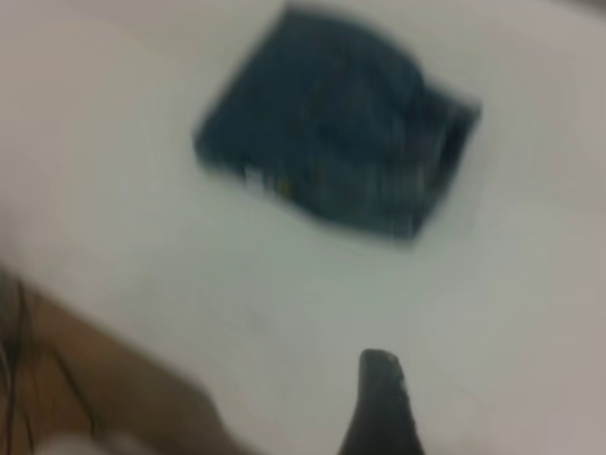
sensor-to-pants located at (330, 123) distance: 55.8 centimetres.
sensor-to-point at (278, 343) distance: 53.9 centimetres.
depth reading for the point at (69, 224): 58.1 centimetres.
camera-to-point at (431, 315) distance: 53.5 centimetres.
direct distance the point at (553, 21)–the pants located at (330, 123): 25.4 centimetres.
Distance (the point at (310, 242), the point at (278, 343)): 10.0 centimetres.
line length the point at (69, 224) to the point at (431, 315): 36.1 centimetres.
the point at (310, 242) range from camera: 56.1 centimetres.
